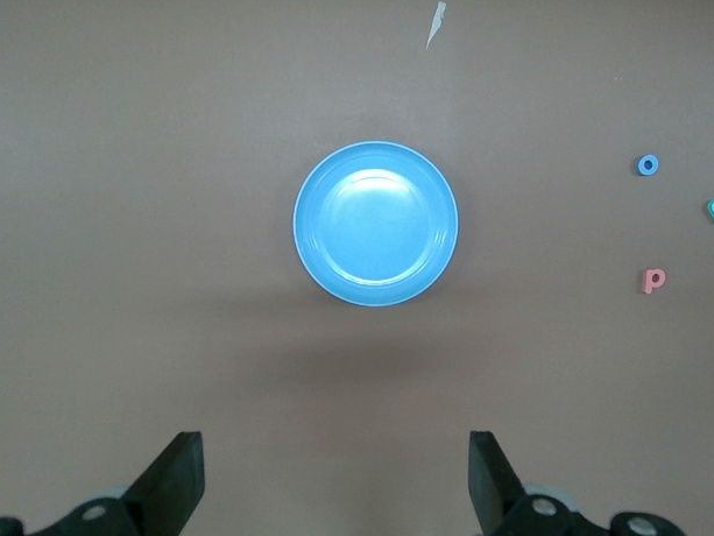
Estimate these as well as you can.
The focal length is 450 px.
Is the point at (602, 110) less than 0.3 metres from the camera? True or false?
false

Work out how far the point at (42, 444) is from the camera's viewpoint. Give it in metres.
0.616 metres

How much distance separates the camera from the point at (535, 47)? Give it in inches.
21.0 inches

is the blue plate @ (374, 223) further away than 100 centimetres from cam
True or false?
false

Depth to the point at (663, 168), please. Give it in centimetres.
55.6 centimetres

